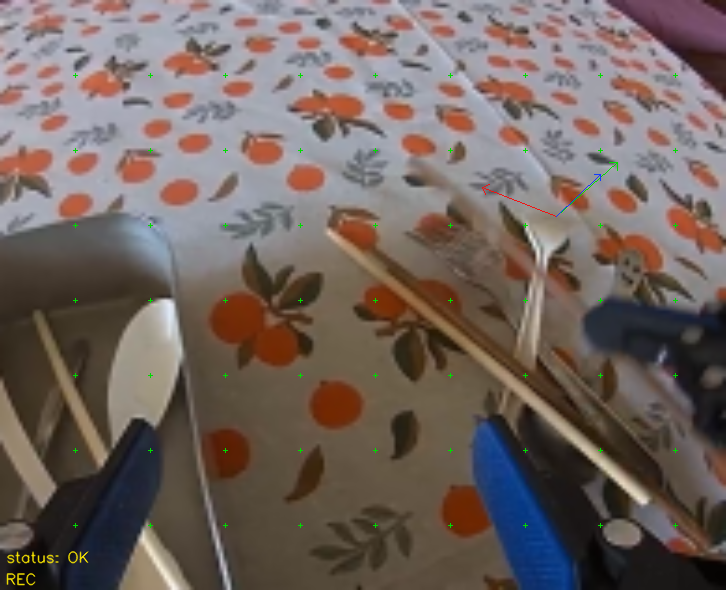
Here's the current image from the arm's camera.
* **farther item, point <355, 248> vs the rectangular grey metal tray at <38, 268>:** Point <355, 248>.
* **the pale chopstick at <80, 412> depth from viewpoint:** 18.4 cm.
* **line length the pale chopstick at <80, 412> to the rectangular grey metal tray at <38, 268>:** 6.7 cm.
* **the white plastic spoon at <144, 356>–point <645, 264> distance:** 26.2 cm.
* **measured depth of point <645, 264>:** 28.0 cm.
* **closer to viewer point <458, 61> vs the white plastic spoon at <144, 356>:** The white plastic spoon at <144, 356>.
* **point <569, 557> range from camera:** 7.5 cm.
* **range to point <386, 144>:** 32.1 cm.
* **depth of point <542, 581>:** 8.1 cm.
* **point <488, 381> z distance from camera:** 22.8 cm.
